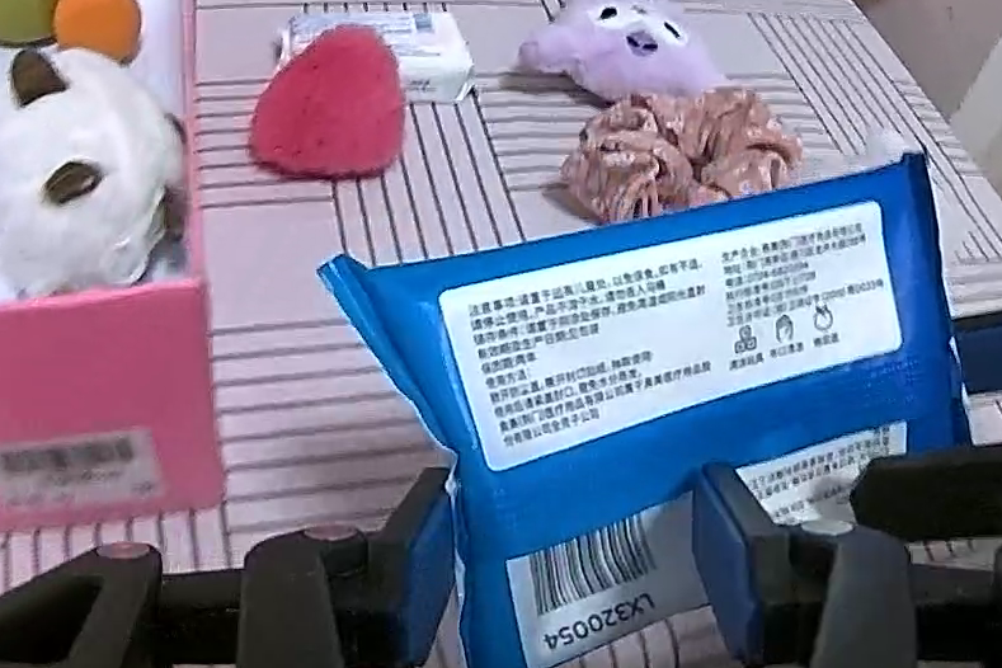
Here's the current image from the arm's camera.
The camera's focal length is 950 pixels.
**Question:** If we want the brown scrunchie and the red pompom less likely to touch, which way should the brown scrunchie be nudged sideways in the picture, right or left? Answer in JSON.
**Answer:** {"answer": "right"}

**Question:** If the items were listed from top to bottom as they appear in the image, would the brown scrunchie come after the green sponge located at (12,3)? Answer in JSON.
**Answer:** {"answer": "yes"}

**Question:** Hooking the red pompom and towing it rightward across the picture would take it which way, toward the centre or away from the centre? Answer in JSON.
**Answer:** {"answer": "toward the centre"}

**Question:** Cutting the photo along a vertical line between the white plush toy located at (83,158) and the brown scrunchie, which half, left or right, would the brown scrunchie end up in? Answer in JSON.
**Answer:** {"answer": "right"}

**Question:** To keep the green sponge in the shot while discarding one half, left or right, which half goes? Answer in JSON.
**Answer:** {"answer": "right"}

